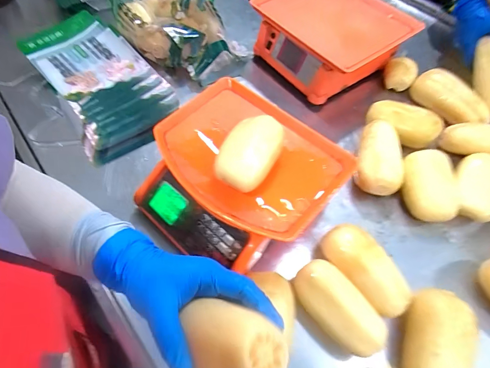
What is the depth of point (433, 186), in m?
0.558
